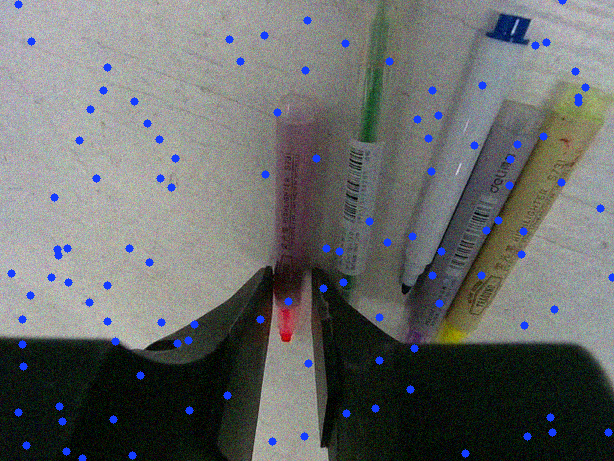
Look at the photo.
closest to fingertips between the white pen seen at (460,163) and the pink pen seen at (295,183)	The pink pen
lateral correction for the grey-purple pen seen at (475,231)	Right 0.06 m
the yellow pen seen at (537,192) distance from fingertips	0.09 m
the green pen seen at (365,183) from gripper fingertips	0.05 m
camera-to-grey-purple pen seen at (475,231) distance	0.11 m
